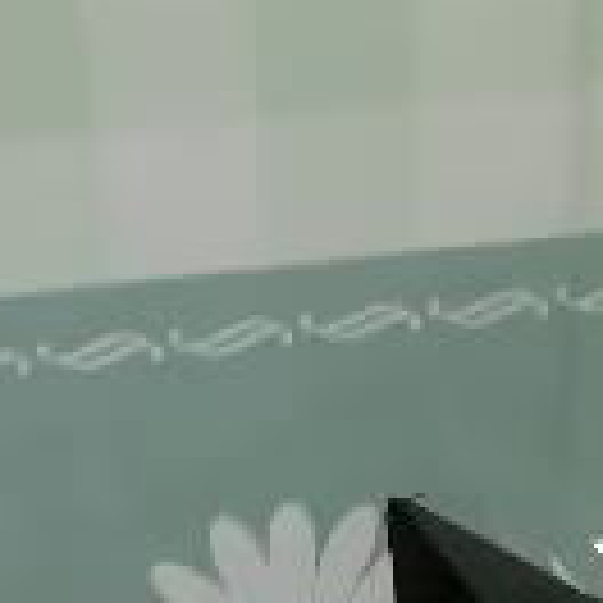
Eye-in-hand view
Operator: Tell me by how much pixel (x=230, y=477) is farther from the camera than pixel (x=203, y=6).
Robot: Roughly 43mm
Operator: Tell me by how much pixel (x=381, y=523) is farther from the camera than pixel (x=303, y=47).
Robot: Roughly 49mm
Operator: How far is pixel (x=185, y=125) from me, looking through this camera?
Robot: Roughly 271mm
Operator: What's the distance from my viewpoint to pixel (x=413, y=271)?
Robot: Roughly 295mm
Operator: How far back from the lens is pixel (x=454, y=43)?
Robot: Roughly 276mm
